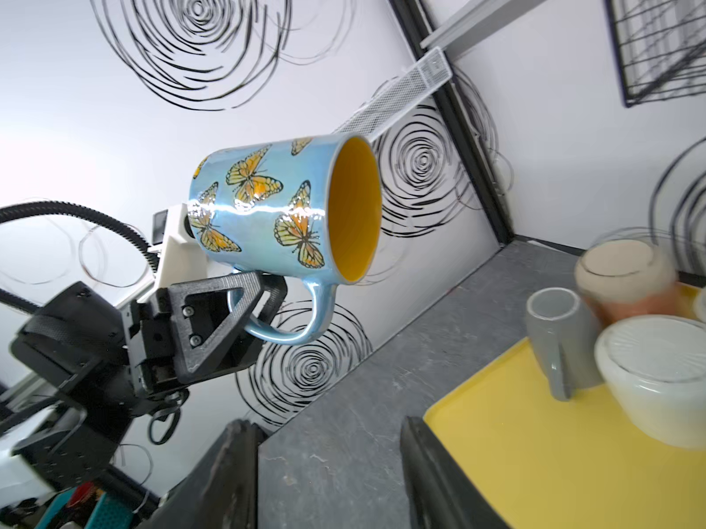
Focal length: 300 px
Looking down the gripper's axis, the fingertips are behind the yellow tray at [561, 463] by 133 mm.
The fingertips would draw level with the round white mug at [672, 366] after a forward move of 130 mm.
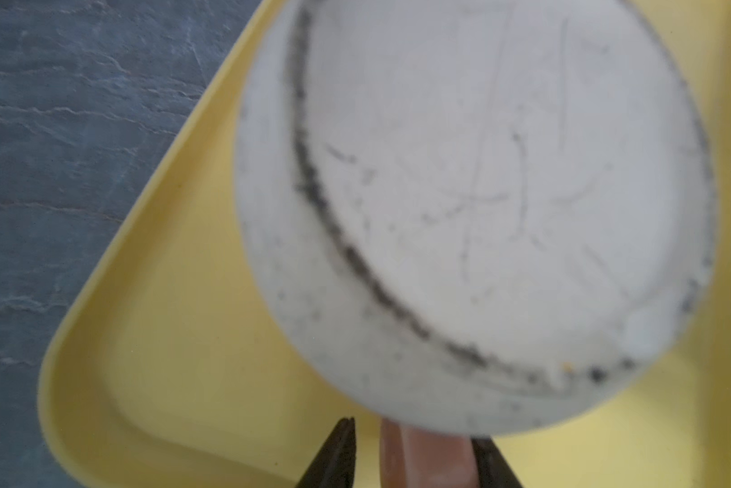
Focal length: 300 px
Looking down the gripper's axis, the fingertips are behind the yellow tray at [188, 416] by 9 mm.
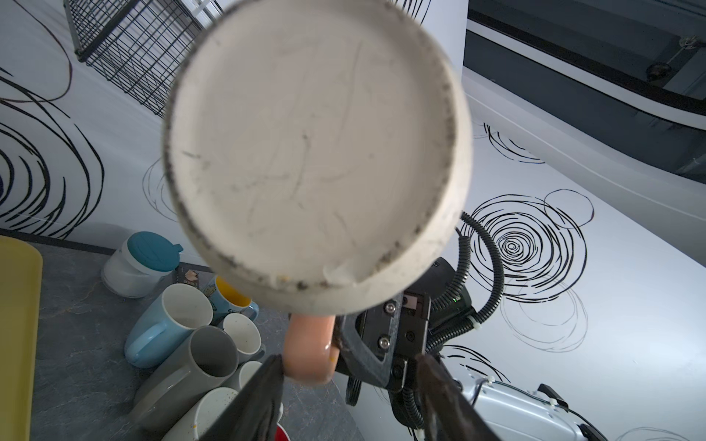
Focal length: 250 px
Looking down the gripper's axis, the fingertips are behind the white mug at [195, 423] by 102 mm.
